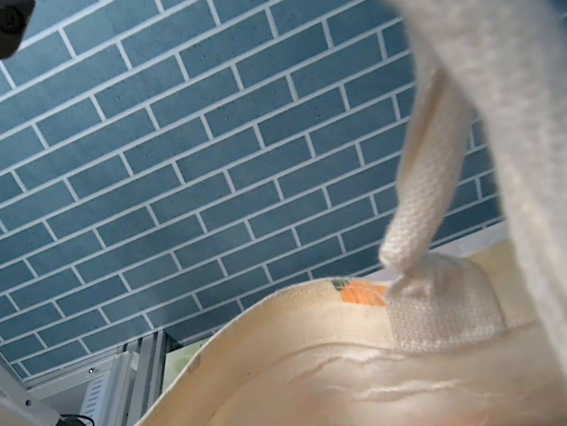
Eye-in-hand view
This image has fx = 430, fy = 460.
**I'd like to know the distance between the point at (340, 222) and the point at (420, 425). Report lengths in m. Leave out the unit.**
0.474

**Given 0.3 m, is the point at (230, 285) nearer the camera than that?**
No.

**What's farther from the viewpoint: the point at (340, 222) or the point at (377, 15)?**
point at (340, 222)

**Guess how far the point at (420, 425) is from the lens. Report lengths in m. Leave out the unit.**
0.216

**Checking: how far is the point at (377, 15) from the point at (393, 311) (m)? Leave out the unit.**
0.478

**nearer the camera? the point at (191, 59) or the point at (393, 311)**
point at (393, 311)

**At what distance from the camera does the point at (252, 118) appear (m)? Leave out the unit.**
0.598

